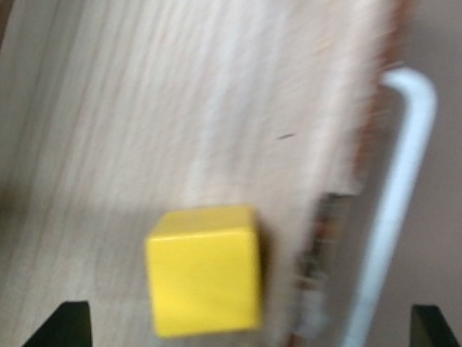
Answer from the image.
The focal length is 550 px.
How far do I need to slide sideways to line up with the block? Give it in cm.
2.8 cm left
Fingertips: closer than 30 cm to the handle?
yep
